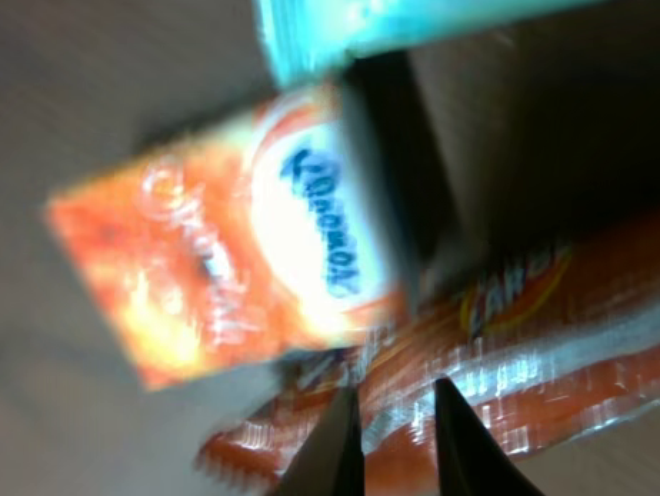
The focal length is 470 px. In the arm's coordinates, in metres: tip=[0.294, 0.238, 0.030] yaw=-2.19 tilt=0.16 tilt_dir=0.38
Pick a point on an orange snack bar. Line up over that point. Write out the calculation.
Orange snack bar: at (232, 249)
Where the gripper would land: (404, 324)
Gap right in the image ≈ -0.039 m
Gap up in the image ≈ 0.029 m
Image right, in the arm's axes = (cos(yaw), sin(yaw)) = (cos(-2.19), sin(-2.19)) = (-0.580, -0.814)
Image up, in the arm's axes = (-sin(yaw), cos(yaw)) = (0.814, -0.580)
Move = gap right · image right + gap up · image up = -0.039 · (-0.580, -0.814) + 0.029 · (0.814, -0.580) = (0.046, 0.015) m
Target = tip + move = (0.294, 0.238) + (0.046, 0.015) = (0.340, 0.253) m
Length of the move = √(0.046² + 0.015²) = 0.048 m
Already lined up (within 0.02 m)? 0.048 ≥ 0.02, so no
